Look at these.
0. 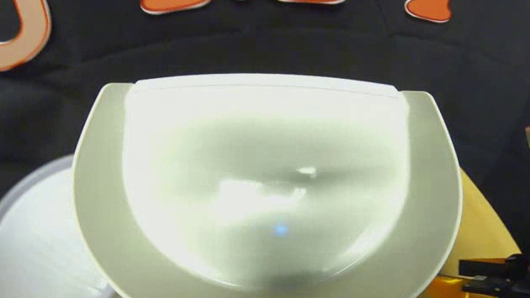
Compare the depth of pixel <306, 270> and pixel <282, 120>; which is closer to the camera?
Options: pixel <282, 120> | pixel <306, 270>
pixel <306, 270>
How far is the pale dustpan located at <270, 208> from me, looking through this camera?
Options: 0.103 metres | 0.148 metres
0.148 metres
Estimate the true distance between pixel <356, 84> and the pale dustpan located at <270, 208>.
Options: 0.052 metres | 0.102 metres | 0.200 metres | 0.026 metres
0.102 metres
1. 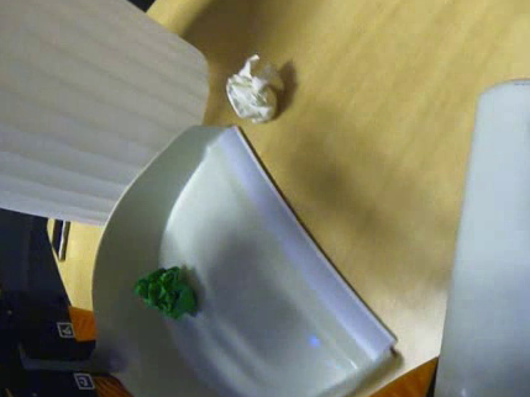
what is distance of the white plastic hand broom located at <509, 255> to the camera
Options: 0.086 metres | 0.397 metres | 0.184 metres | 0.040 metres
0.086 metres
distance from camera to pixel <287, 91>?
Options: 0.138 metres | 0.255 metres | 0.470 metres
0.255 metres
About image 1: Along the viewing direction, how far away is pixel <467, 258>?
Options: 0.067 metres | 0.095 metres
0.095 metres
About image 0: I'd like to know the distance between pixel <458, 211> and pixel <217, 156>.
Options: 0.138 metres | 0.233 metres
0.138 metres
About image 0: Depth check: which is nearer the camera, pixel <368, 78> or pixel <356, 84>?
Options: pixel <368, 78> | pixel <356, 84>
pixel <356, 84>
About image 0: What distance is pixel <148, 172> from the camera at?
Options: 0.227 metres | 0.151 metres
0.151 metres
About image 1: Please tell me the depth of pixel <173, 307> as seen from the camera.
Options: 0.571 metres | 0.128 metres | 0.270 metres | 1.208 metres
0.270 metres
